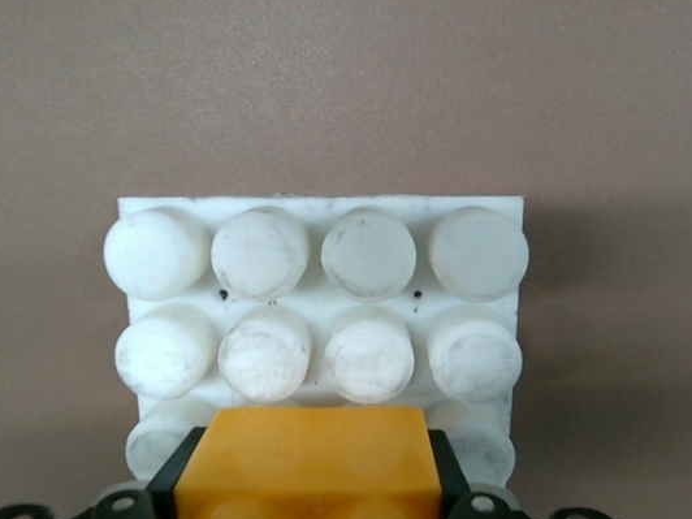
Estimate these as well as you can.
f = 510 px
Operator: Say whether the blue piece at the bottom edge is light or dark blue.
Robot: It's orange-yellow, not blue.
Operator: What distance separates pixel (164, 245) from the camera? No need to be exact.
Robot: ~135mm.
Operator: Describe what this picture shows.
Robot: A white board covered in rows of round white pegs sits against a plain brown surface, with an orange-yellow piece and black parts at the bottom edge.
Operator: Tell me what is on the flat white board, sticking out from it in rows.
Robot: Rounded white pegs
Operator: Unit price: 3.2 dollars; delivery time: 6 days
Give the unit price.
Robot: The unit price is 3.2 dollars.
Operator: Distance of pixel (410, 305) from the lens? No need to be exact.
Robot: ~147mm.
Operator: Which is the closer of the two, pixel (104, 318) or the yellow block near (308, 476)?
Robot: The yellow block near (308, 476).
Operator: Pixel (691, 401) — depth? No need to be exact.
Robot: ~169mm.
